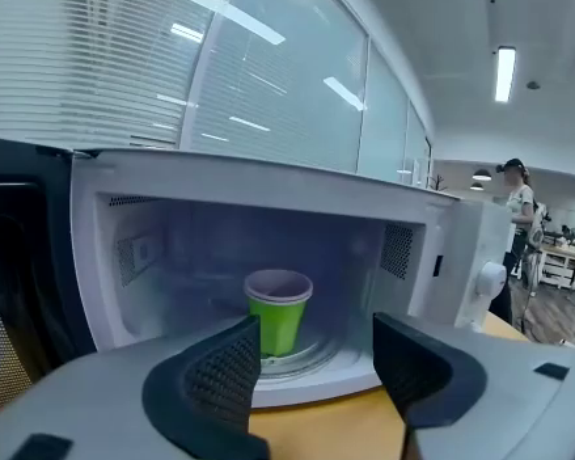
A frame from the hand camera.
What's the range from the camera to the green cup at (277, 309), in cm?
~19.8 cm.

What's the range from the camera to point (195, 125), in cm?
~62.5 cm.

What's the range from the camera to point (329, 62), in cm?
~95.3 cm.

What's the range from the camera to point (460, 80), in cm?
~214.2 cm.

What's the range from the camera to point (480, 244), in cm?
~14.8 cm.

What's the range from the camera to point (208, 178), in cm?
~12.6 cm.

